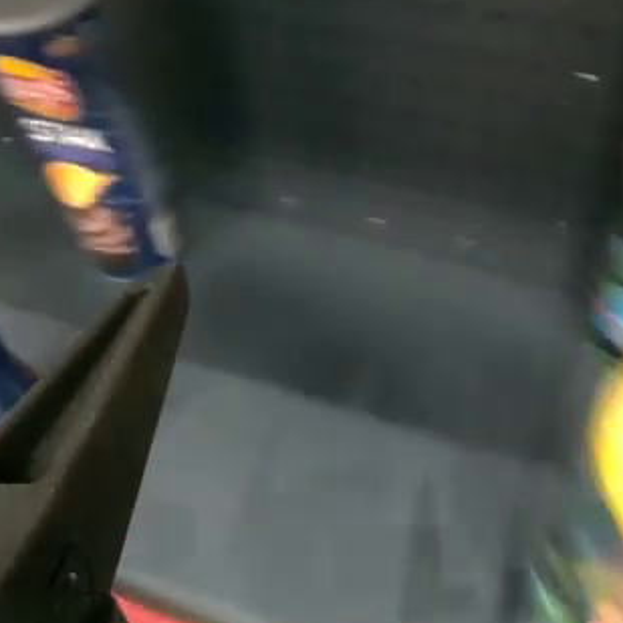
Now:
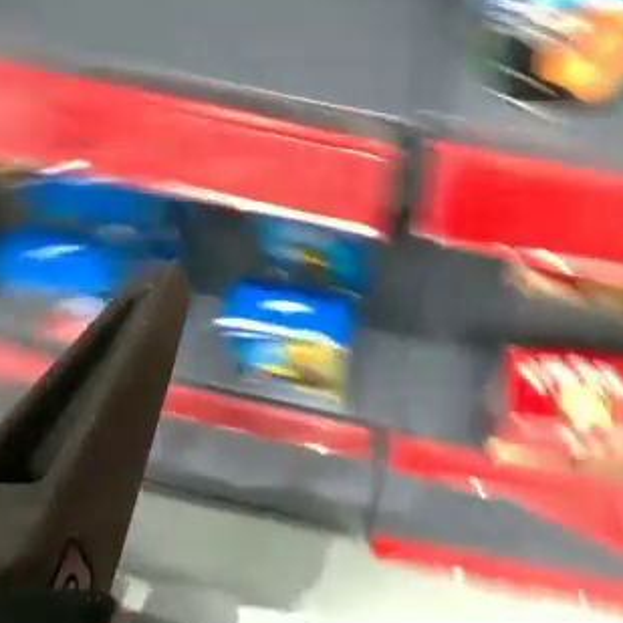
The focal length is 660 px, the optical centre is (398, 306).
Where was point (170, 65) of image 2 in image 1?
out of view
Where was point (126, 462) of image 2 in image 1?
on the gripper
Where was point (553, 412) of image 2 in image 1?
out of view
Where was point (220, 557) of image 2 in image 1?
out of view
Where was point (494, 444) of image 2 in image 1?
out of view
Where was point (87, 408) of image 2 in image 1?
on the gripper
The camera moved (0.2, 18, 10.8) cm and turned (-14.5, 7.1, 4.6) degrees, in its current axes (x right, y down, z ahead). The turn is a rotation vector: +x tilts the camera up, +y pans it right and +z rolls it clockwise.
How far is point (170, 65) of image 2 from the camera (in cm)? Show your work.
In image 1: out of view, so can't triangulate
Estimated depth ≈ 25.5 cm
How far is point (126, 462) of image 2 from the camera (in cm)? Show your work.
In image 1: it moves with the camera, so can't triangulate
Estimated depth ≈ 9.5 cm
